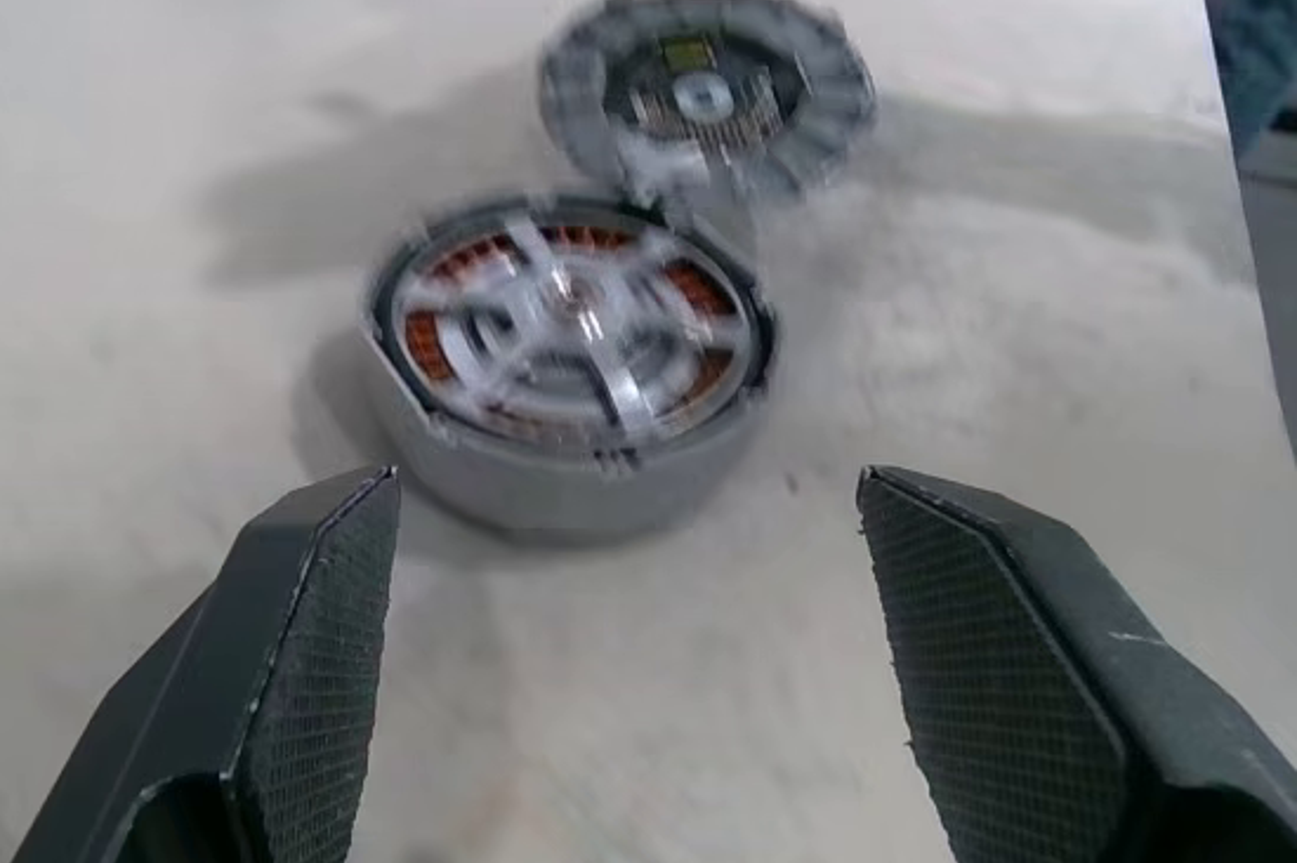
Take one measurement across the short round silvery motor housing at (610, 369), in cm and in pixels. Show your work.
True size: about 8.2 cm
Edge pixels: (373, 369), (769, 369)
Size in pixels = 769 - 373 = 396 px
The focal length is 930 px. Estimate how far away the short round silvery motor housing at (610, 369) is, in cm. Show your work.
Depth = focal length * true size / size in pixels = 930 * 8.2 / 396 = 19.3 cm
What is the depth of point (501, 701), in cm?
17.4
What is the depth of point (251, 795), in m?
0.06
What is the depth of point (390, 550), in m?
0.10
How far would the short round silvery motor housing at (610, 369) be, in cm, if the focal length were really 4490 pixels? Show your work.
Depth = focal length * true size / size in pixels = 4490 * 8.2 / 396 = 93.0 cm
